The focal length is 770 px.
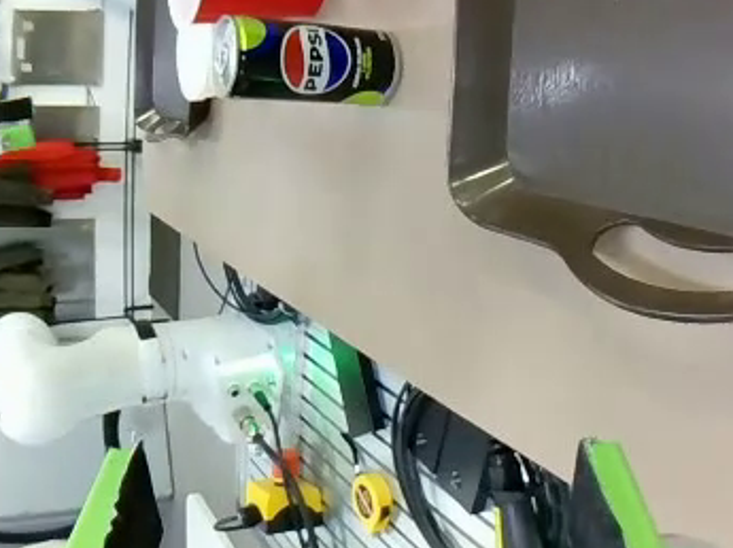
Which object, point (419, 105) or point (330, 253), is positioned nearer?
point (419, 105)

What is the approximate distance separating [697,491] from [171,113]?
0.746 m

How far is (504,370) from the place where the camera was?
0.420 m

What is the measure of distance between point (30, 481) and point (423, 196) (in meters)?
4.753

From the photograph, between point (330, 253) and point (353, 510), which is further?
point (353, 510)

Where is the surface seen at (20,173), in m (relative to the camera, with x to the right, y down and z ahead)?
(-1.879, -0.537, 3.875)

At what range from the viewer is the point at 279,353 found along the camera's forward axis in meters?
1.029

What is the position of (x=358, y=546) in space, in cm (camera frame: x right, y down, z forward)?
(-1.0, 33.5, 90.7)

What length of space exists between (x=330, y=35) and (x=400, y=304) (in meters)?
0.181

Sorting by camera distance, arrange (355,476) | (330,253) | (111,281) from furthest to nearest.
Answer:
(111,281) > (355,476) > (330,253)

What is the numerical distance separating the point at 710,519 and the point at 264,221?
1.637 ft

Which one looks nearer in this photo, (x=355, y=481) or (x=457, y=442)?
(x=457, y=442)

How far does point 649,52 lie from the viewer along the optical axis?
30.8cm

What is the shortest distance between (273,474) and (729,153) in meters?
0.835

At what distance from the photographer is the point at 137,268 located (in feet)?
15.072

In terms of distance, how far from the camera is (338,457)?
0.929 meters

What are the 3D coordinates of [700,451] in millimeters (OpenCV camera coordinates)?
(143, 77, 304)

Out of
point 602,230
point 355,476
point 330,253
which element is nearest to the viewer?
point 602,230

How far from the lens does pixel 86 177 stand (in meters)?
4.134

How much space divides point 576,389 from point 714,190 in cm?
12.8

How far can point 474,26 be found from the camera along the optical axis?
1.266 ft

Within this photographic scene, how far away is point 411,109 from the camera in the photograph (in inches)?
18.99

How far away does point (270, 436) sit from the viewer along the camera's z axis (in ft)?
3.322
